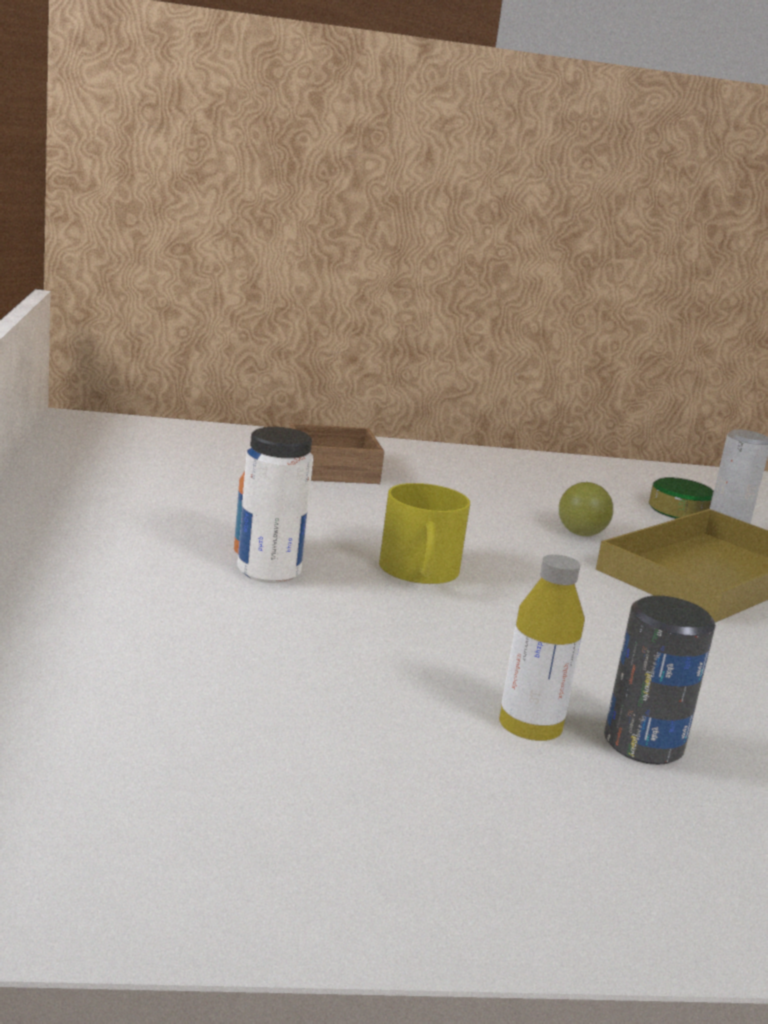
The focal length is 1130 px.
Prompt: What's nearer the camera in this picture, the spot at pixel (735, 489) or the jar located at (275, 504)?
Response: the jar located at (275, 504)

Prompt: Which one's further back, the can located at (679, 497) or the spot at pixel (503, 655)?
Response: the can located at (679, 497)

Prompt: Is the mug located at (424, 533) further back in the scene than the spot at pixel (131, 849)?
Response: yes

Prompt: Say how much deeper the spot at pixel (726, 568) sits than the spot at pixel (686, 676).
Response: 457 mm

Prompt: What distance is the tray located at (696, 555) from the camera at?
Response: 1356 mm

